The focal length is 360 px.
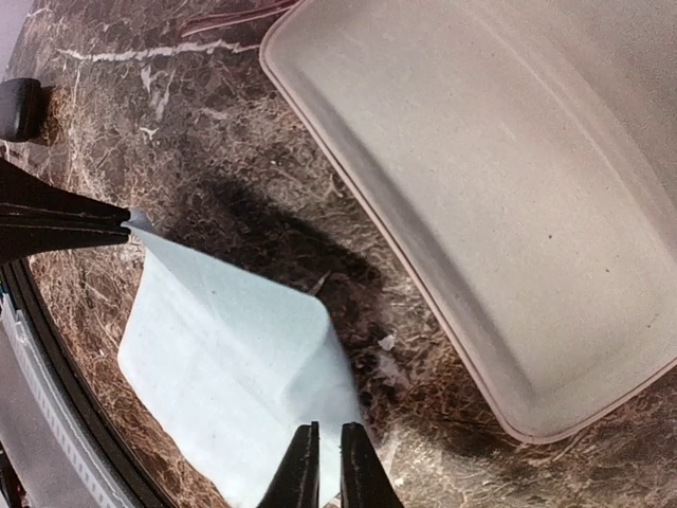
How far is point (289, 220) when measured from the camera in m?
0.131

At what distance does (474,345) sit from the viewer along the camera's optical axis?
0.102 metres

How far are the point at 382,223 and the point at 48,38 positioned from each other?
0.415 metres

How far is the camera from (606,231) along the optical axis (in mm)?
84

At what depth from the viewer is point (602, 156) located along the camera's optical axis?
0.084 meters

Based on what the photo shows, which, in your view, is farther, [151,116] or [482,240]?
[151,116]

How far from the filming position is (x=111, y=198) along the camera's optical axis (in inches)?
7.21

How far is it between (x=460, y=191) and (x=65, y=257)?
0.257m

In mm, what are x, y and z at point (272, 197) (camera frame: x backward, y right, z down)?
(-134, -21, -21)

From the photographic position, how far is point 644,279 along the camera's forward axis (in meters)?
0.079

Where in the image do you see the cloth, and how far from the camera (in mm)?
(233, 349), 142 mm

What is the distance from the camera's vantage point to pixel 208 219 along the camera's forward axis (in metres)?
0.148

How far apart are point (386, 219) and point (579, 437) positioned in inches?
3.85

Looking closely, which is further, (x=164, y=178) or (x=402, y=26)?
(x=164, y=178)

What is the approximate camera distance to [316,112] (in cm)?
11.2

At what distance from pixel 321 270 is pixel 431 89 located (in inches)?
2.80

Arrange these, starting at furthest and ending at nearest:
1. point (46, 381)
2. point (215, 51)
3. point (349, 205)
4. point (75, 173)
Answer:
point (46, 381) → point (75, 173) → point (215, 51) → point (349, 205)

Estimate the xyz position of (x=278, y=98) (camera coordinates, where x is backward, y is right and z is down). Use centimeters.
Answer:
(-13.2, -1.9, -6.1)
